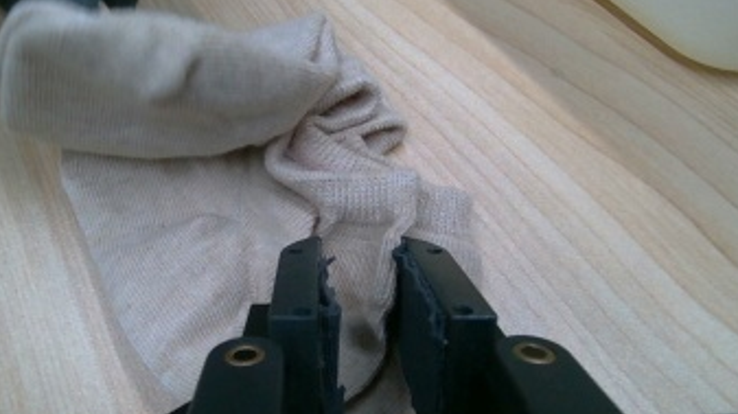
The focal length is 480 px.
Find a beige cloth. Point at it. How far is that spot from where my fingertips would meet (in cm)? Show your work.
Where the fingertips would meet: at (356, 273), depth ~ 11.2 cm
Beige cloth: at (246, 117), depth ~ 10.0 cm
Forward = object depth - fingertip depth = 10.0 - 11.2 = -1.2 cm
Right of the fingertips ~ -2.4 cm
Down from the fingertips ~ -3.3 cm
Straight-line distance = sqrt(forward**2 + right**2 + down**2) = sqrt((-1.2)**2 + (-2.4)**2 + (-3.3)**2) = 4.3 cm
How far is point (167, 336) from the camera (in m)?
0.093
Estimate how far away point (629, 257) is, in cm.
11.9
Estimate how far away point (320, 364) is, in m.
0.071
